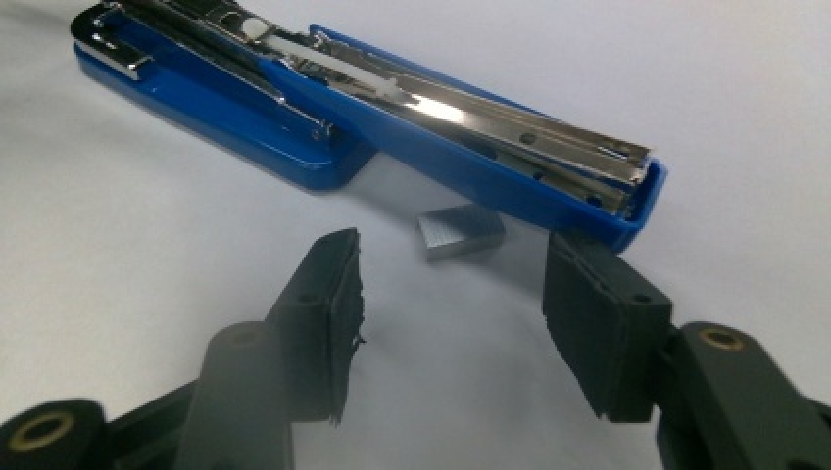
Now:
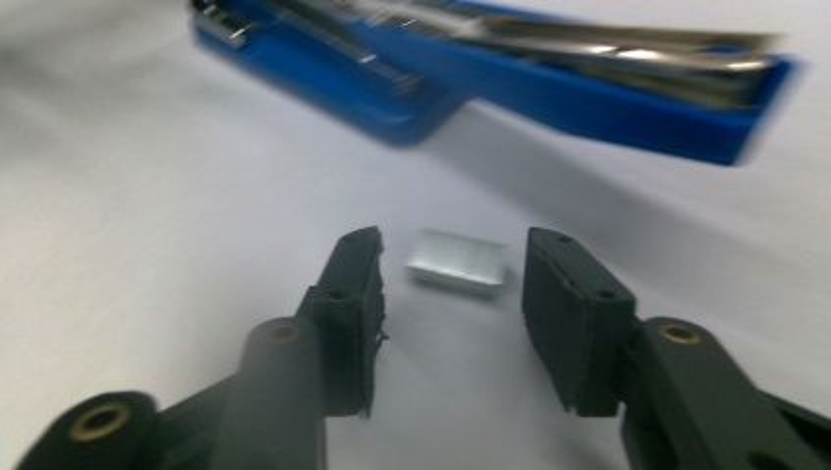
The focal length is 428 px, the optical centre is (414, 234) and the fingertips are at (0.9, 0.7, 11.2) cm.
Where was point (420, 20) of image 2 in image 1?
[338, 71]
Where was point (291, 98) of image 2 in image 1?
[200, 135]
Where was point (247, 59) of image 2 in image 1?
[149, 92]
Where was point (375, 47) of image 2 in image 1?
[291, 91]
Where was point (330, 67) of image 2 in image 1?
[241, 106]
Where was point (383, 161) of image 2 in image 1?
[304, 205]
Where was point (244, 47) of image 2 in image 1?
[144, 79]
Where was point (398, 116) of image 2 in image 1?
[319, 160]
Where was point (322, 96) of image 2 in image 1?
[235, 136]
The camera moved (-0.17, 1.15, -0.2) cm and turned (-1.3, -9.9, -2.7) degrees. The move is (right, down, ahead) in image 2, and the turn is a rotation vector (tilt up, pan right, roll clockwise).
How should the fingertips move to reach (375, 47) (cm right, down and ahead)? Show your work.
Same point in image 1: (291, 91)
Lens distortion: small
With the camera's turn undone = (291, 91) rotated by (1.3, 9.9, 2.7) degrees = (374, 81)
Parallax in y = 81 - 47 = 34 px
Pixels from centre = 81 - 234 = -153 px
Depth = (focal length * move down - pixels from centre * move ahead) / parallax = (428 * 1.15 - (-153) * (-0.2)) / 34 = (492.2 - 30.6) / 34 = 461.6 / 34 = 13.6 cm
Right of the camera = (x - centre x) * depth / focal length = (375 - 414) * 13.6 / 428 = -1.2 cm
Down from the camera = (y - centre y) * depth / focal length = (47 - 234) * 13.6 / 428 = -5.9 cm
Offset = (right, down, depth) - fingertips = (-1.2, -5.9, 13.6) - (0.9, 0.7, 11.2) = (-2.1, -6.6, 2.4) cm
If I closed now, would that point be between the fingertips? no
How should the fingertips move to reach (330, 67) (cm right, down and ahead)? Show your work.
Same point in image 1: (241, 106)
Lens distortion: small
With the camera's turn undone = (241, 106) rotated by (1.3, 9.9, 2.7) degrees = (327, 96)
Parallax in y = 96 - 67 = 29 px
Pixels from centre = 96 - 234 = -138 px
Depth = (focal length * move down - pixels from centre * move ahead) / parallax = (428 * 1.15 - (-138) * (-0.2)) / 29 = (492.2 - 27.6) / 29 = 464.6 / 29 = 16.0 cm
Right of the camera = (x - centre x) * depth / focal length = (330 - 414) * 16.0 / 428 = -3.1 cm
Down from the camera = (y - centre y) * depth / focal length = (67 - 234) * 16.0 / 428 = -6.2 cm
Offset = (right, down, depth) - fingertips = (-3.1, -6.2, 16.0) - (0.9, 0.7, 11.2) = (-4.0, -6.9, 4.8) cm
If I closed now, would that point be between the fingertips? no
